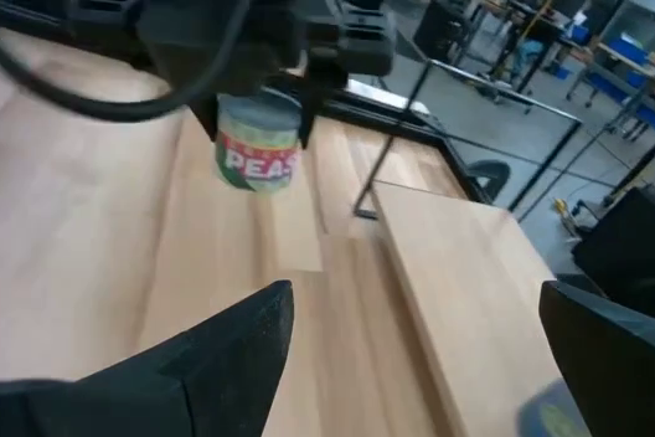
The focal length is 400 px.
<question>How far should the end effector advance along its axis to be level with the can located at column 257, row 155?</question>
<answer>19 centimeters</answer>
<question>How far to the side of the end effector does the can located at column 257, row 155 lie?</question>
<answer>left by 10 centimeters</answer>
